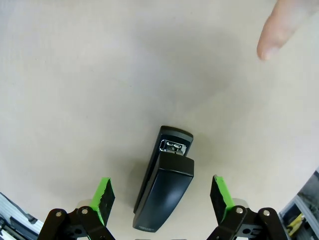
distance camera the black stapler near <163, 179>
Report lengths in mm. 126
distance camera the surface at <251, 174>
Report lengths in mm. 188
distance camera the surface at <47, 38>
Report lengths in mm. 143
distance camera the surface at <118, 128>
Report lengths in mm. 173
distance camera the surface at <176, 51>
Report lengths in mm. 147
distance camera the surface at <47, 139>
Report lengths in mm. 182
